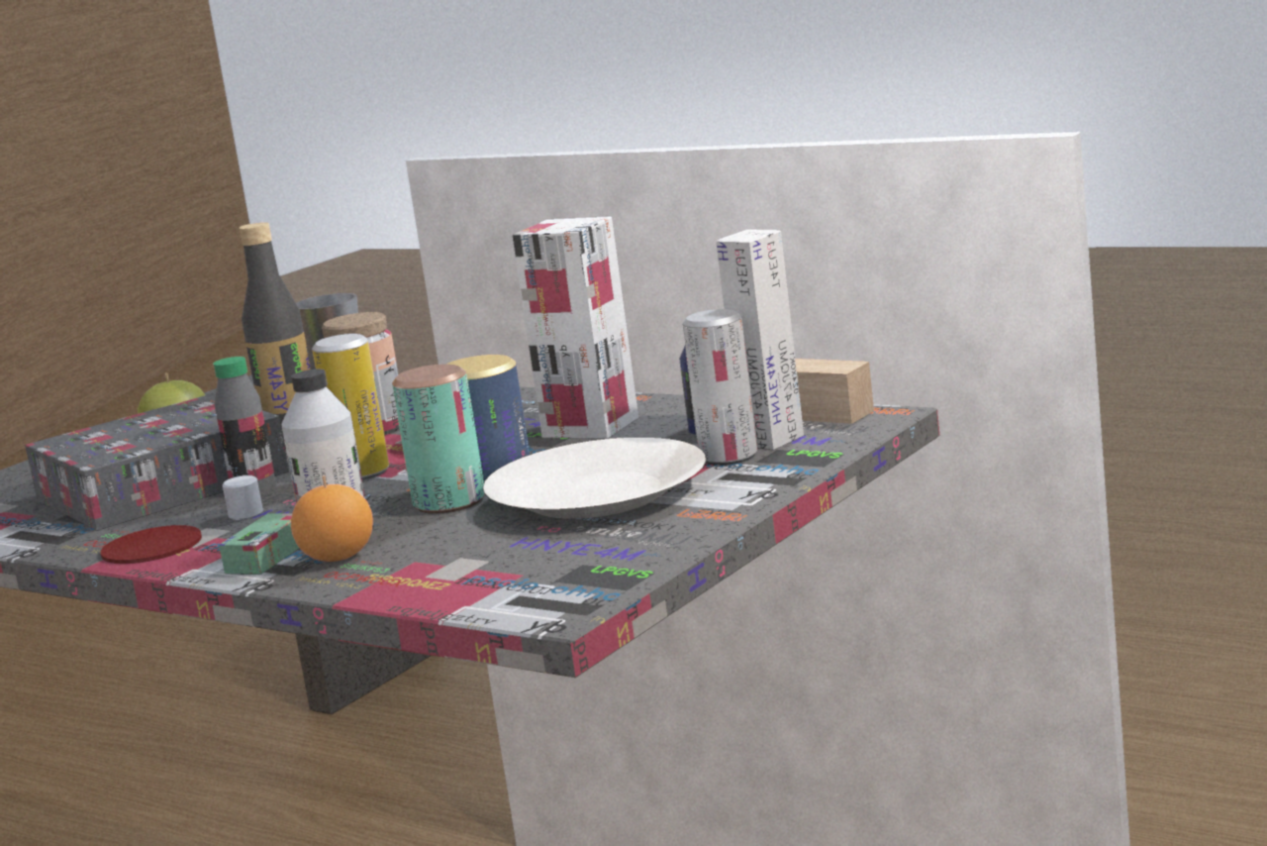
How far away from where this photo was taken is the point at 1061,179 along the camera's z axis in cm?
208.0

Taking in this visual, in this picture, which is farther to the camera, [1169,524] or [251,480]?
[1169,524]

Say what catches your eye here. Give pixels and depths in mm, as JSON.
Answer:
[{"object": "can", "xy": [438, 438], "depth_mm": 1713}, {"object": "box", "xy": [258, 546], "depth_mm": 1634}]

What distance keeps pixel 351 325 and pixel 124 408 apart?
13.667 feet

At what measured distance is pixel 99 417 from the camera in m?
5.88

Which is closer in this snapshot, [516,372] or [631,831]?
[516,372]

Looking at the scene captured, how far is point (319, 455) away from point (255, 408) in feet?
0.56

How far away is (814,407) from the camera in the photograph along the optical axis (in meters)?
1.86

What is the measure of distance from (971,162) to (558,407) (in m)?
0.56

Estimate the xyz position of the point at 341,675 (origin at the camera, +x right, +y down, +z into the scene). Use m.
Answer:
(-0.515, 0.445, 3.454)

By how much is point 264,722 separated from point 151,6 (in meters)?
3.65

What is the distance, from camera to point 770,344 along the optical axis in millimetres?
1773

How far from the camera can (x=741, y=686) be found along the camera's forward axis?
8.327ft

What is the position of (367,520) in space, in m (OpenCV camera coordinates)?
(-0.222, 0.082, 1.634)

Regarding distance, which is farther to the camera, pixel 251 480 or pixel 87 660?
pixel 87 660

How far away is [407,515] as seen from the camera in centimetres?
174.4

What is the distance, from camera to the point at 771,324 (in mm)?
1772

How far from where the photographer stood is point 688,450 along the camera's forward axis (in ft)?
5.75
